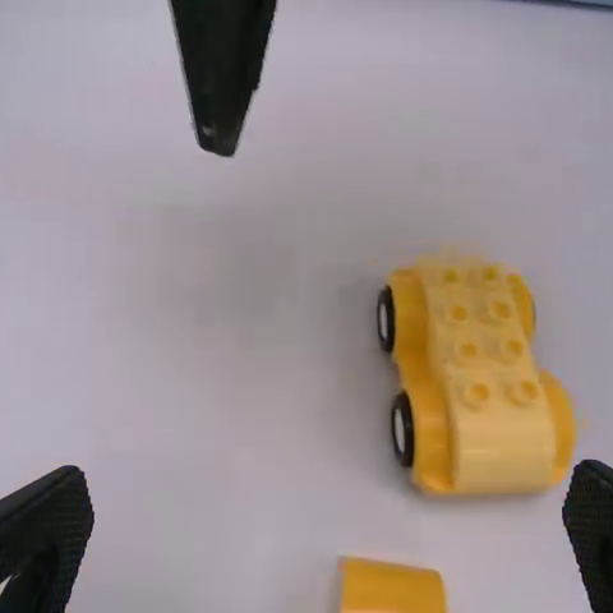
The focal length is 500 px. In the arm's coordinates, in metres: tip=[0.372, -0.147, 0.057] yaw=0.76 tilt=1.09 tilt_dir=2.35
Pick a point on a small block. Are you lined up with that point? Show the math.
Small block: at (391, 589)
Going straight down, the gripper lands at: (340, 566)
Error right in the picture ~ 0.016 m
Error up in the picture ~ -0.007 m
Picture right, in the arm's axes = (cos(yaw), sin(yaw)) = (cos(0.76), sin(0.76)) = (0.725, 0.689)
Picture up, in the arm's axes = (-sin(yaw), cos(yaw)) = (-0.689, 0.725)
Move = error right * picture right + error up * picture up = 0.016 * (0.725, 0.689) + (-0.007) * (-0.689, 0.725) = (0.016, 0.006) m
Goal = tip + move = (0.372, -0.147) + (0.016, 0.006) = (0.388, -0.141) m
Length of the move = sqrt(0.016**2 + 0.006**2) = 0.017 m
Lined up (within 0.02 m)? 0.017 < 0.02, so yes
